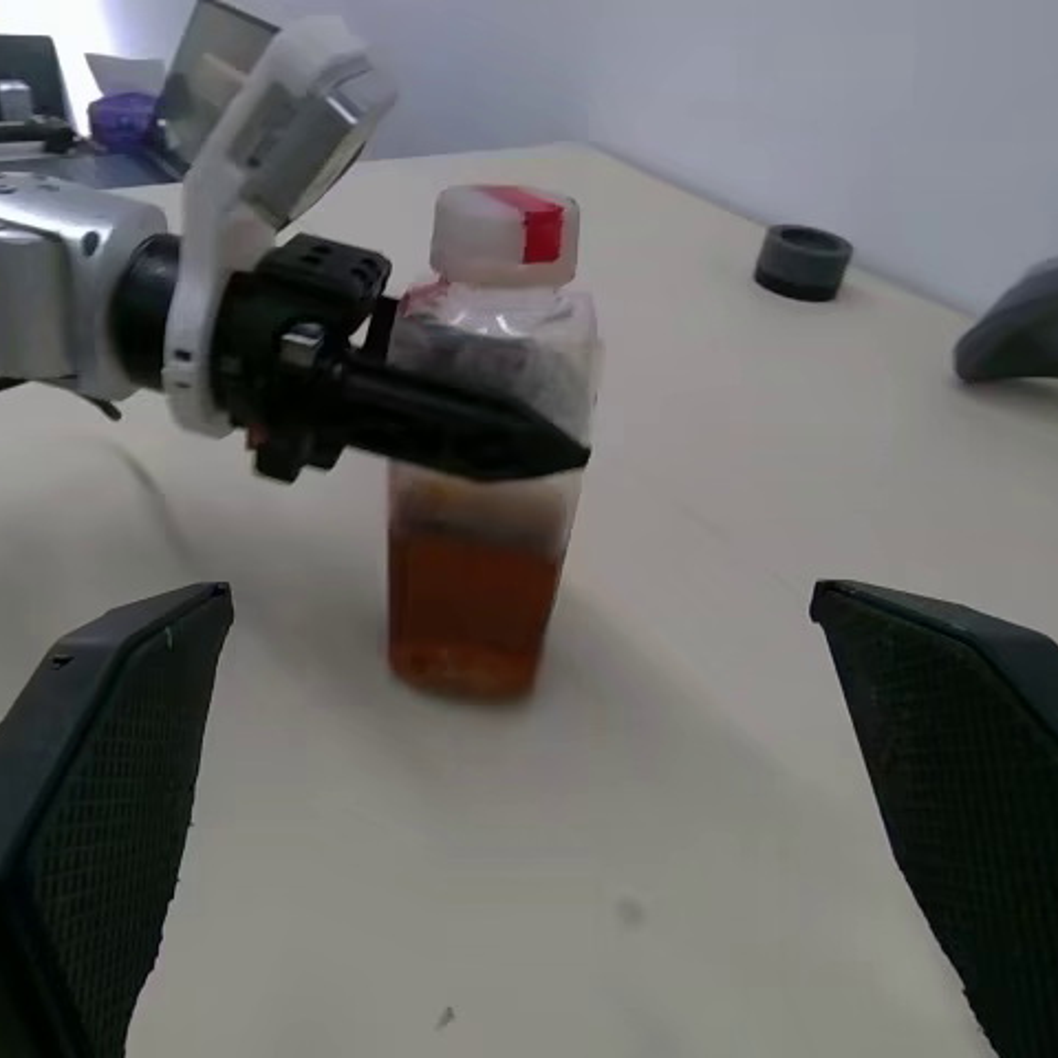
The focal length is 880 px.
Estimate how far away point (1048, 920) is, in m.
0.066
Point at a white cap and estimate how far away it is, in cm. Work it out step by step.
Pixel: (499, 236)
Opposite edges: (435, 235), (578, 235)
Apparent size = 578 - 435 = 143 px
Real size ≈ 3.9 cm
Depth = focal length · real size / apparent size = 880 · 3.9 / 143 = 24.0 cm
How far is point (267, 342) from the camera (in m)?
0.245
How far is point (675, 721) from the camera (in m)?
0.308
